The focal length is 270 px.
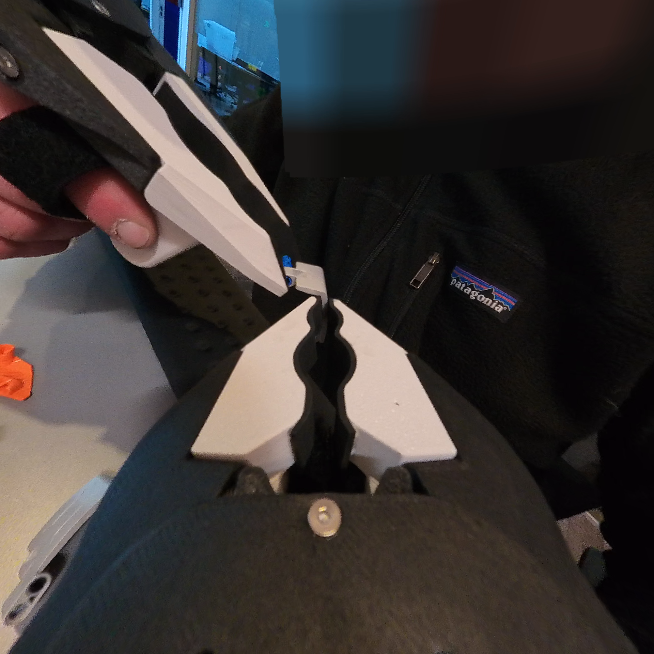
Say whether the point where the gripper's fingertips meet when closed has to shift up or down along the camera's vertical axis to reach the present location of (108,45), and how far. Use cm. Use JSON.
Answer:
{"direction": "up", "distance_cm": 8.9}

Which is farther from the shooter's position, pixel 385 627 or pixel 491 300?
pixel 491 300

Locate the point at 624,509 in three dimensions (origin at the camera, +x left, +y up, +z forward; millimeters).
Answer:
(-194, -119, 179)

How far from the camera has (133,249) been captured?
118 mm

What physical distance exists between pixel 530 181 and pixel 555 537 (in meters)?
0.193

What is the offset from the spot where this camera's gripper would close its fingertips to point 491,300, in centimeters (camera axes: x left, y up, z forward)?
(-10.4, 0.1, 2.2)

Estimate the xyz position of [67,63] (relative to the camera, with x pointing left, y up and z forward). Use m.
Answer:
(0.070, 0.072, 0.075)

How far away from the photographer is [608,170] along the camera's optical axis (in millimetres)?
150

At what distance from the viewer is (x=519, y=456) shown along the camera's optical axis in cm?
18.0

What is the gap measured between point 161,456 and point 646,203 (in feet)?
0.781

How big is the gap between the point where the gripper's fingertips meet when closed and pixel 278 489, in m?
0.114

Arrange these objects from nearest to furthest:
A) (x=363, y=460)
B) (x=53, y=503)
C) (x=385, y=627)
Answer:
(x=385, y=627)
(x=363, y=460)
(x=53, y=503)

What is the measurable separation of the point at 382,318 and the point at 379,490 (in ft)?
0.503

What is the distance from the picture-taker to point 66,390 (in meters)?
0.172

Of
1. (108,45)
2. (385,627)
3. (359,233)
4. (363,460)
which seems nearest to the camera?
(385,627)

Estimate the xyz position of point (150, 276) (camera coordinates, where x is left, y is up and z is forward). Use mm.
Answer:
(156, 45, 243)

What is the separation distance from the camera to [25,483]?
135 millimetres

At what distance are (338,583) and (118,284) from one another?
295 mm

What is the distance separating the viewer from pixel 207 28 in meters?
3.314

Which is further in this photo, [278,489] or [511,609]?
[278,489]

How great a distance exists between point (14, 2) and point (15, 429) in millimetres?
182

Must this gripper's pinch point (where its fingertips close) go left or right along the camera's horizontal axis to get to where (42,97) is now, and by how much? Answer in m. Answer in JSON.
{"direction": "left", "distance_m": 0.075}

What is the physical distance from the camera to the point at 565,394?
6.49 inches

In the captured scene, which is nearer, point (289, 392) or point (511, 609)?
point (511, 609)

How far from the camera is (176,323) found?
0.715ft

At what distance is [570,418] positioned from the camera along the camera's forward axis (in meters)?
0.167

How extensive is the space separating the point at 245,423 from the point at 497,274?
0.571 ft
